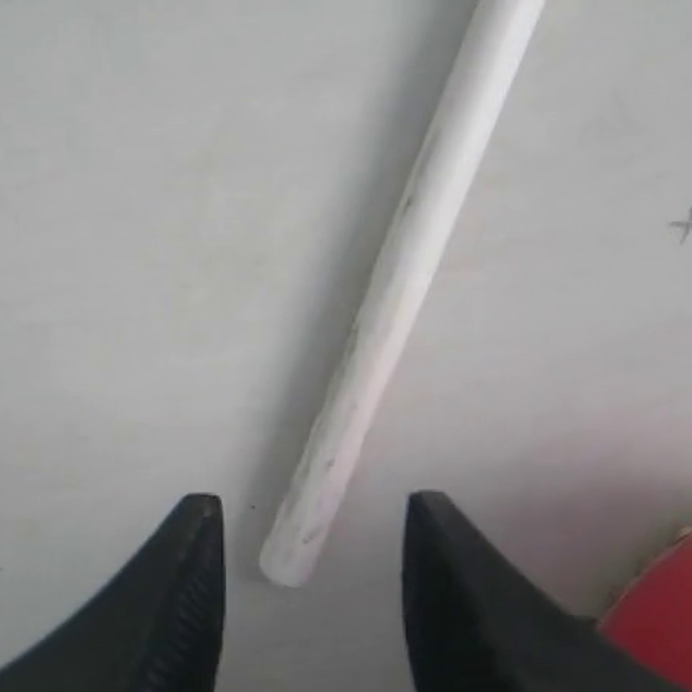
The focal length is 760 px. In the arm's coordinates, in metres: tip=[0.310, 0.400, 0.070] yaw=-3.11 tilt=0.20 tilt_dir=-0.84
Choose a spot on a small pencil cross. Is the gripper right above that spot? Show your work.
Small pencil cross: at (691, 226)
Where the gripper would land: (349, 403)
Gap right in the image ~ 0.082 m
Gap up in the image ~ 0.049 m
Image right, in the arm's axes = (cos(yaw), sin(yaw)) = (cos(-3.11), sin(-3.11)) = (-1.000, -0.032)
Image up, in the arm's axes = (-sin(yaw), cos(yaw)) = (0.032, -1.000)
Move = gap right * image right + gap up * image up = 0.082 * (-1.000, -0.032) + 0.049 * (0.032, -1.000) = (-0.080, -0.052) m
Goal = tip + move = (0.310, 0.400) + (-0.080, -0.052) = (0.230, 0.348) m
Length of the move = sqrt((-0.080)**2 + (-0.052)**2) = 0.095 m
Lined up (within 0.02 m)? 0.095 >= 0.02, so no
